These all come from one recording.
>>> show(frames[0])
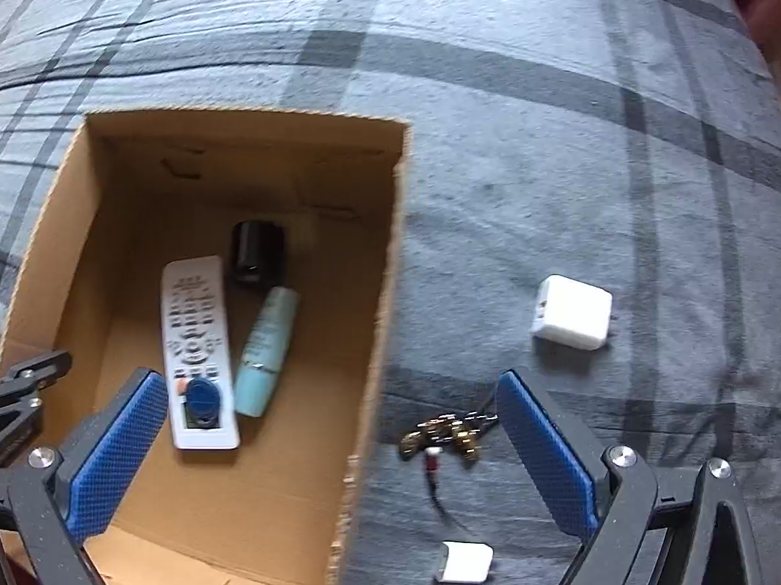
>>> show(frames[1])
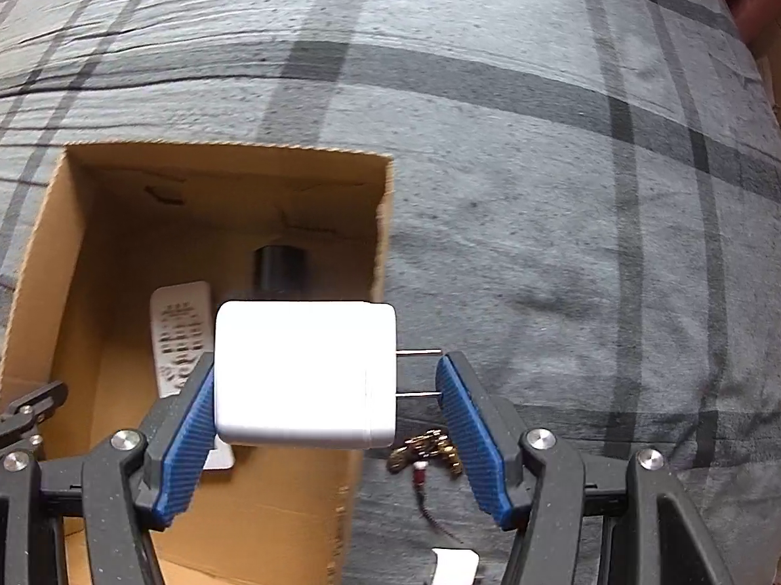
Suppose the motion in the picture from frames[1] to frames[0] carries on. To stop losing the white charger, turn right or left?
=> Right
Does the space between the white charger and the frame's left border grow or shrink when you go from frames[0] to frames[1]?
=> Shrink
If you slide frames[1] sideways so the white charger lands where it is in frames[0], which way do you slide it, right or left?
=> Right
